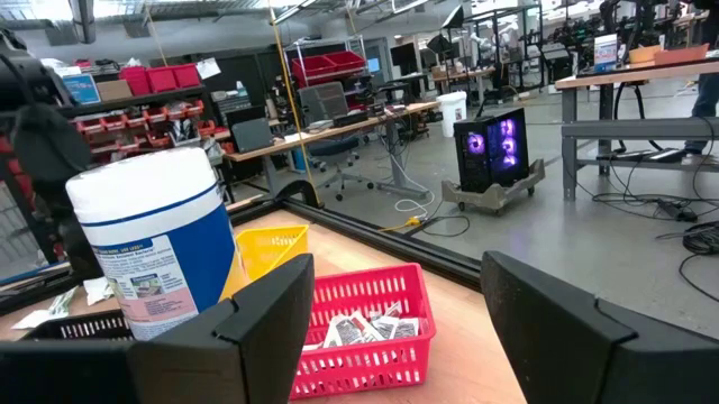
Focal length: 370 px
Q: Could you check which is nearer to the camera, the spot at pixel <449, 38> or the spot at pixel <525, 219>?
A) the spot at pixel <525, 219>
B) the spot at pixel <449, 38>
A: A) the spot at pixel <525, 219>
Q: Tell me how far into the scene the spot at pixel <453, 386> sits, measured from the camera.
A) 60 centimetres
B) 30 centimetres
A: B) 30 centimetres
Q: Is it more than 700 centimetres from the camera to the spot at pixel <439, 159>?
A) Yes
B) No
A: B) No
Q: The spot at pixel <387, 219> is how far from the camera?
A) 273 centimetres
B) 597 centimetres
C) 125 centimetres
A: A) 273 centimetres
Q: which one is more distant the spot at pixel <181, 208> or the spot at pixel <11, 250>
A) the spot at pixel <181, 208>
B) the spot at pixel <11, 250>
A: B) the spot at pixel <11, 250>
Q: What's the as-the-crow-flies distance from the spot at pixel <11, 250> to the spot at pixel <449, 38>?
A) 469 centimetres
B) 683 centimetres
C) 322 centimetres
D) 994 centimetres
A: A) 469 centimetres
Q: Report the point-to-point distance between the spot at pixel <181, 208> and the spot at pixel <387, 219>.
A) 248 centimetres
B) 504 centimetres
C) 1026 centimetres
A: A) 248 centimetres
